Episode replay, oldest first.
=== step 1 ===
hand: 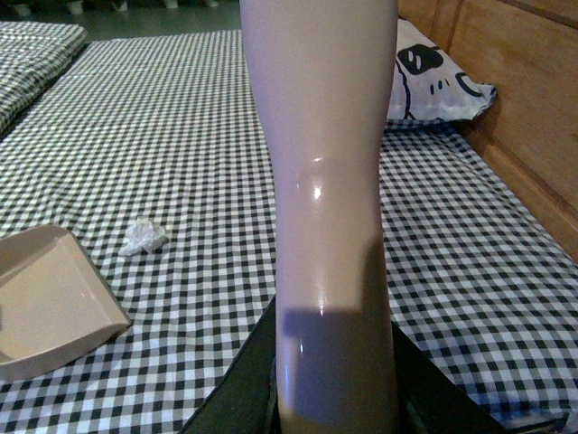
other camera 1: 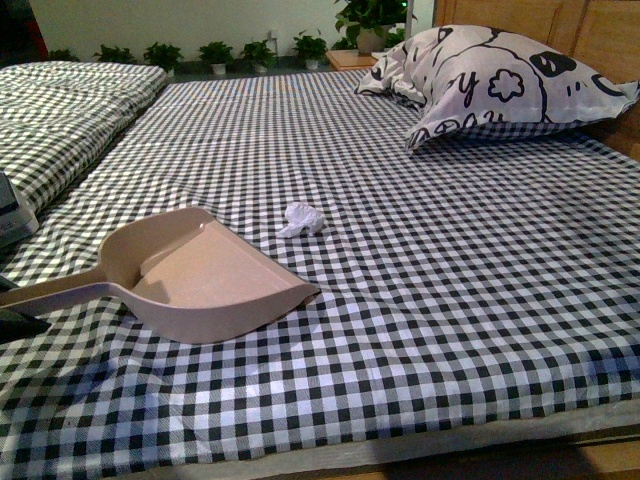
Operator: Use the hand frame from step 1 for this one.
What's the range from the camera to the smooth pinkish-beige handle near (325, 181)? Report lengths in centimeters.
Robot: 7.6 cm
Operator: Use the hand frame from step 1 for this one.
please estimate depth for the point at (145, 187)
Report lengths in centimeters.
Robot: 65.4 cm
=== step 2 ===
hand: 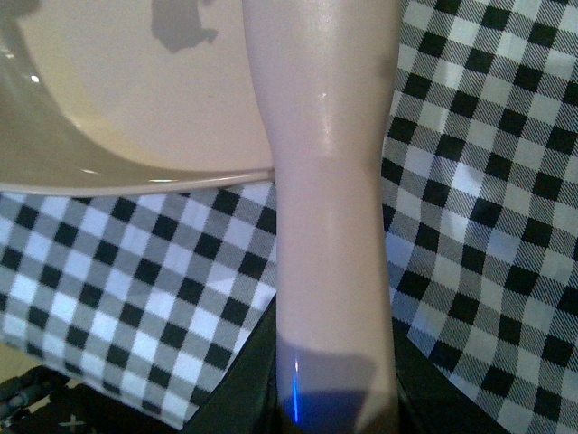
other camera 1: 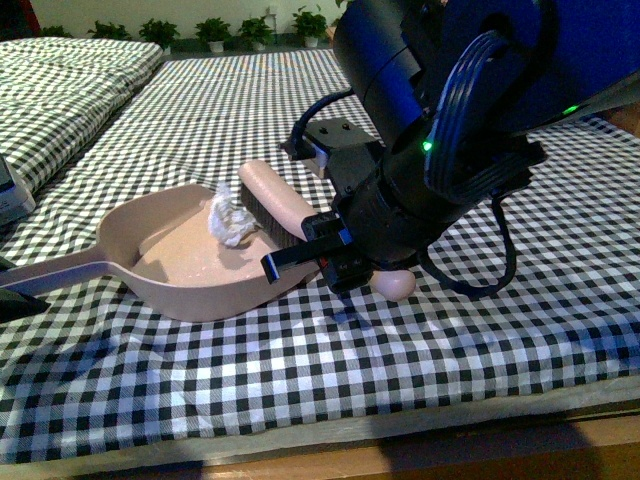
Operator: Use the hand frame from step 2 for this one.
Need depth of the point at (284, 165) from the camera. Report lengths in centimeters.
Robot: 7.9 cm
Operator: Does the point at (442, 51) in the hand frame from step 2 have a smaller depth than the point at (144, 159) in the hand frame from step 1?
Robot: Yep
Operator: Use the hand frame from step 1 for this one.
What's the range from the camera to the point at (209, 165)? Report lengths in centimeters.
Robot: 70.5 cm
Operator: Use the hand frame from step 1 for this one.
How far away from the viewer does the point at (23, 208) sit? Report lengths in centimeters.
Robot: 61.5 cm
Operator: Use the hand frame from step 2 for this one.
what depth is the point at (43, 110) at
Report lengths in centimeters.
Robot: 16.4 cm
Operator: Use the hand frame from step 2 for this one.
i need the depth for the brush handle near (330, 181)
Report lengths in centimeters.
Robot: 7.3 cm
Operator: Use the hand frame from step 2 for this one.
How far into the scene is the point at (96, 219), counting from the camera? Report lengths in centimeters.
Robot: 15.9 cm
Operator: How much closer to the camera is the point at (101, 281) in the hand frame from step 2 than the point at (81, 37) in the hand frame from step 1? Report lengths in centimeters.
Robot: 111.3 cm
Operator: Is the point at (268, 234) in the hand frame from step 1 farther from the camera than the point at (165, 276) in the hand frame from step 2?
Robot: Yep
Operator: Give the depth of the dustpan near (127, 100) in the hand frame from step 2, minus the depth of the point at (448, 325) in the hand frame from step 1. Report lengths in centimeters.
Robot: -26.9 cm
